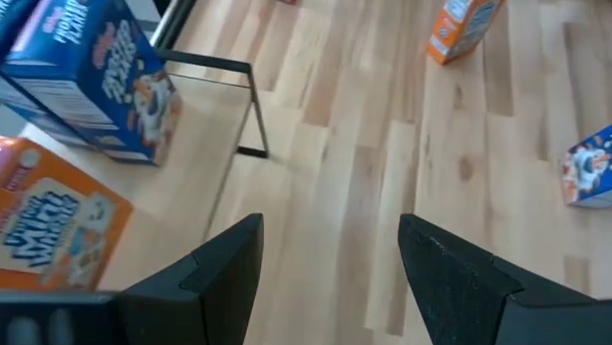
### Compute the norm of the vector from the point at (586, 74) to the point at (400, 25). Answer in centimeters.
approx. 30.1 cm

### I want the depth gap: how far behind the point at (208, 272) is the point at (549, 200)? Answer in centimeters.
approx. 35.6 cm

### Between the point at (493, 100) and the point at (27, 299), which is further from where the shot was taken?
the point at (493, 100)

### what's the real distance the point at (549, 200) to the point at (27, 299)
Answer in centimeters.
approx. 52.4 cm

### What's the range from the camera to the point at (400, 25)? Answer in centimeters.
approx. 54.8 cm

### Does the point at (586, 74) lie farther from the camera than the point at (238, 218)? Return a boolean.
true

### Let me check the distance from the point at (493, 100) to the point at (208, 272). Answer in centimeters.
approx. 53.5 cm

